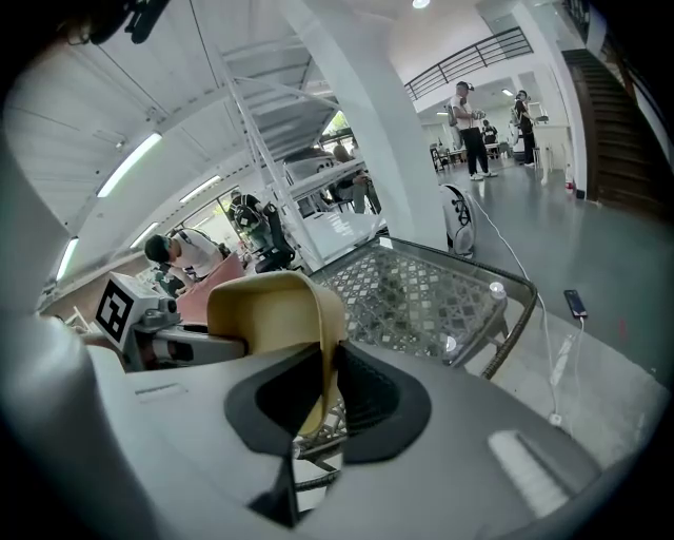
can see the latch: no
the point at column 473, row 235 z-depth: 75.6 cm
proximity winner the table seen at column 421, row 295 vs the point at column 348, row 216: the table seen at column 421, row 295
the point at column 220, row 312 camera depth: 15.6 cm
